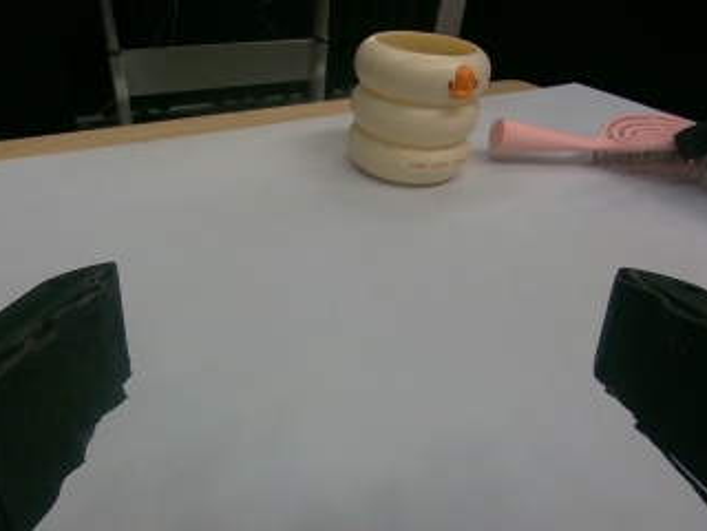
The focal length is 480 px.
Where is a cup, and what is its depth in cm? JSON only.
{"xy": [420, 71], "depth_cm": 33.2}
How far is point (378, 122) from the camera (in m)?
0.362
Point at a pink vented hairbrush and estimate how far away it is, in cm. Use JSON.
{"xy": [632, 147], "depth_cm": 42.5}
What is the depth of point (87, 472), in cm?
18.0
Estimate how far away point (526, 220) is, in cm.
35.6
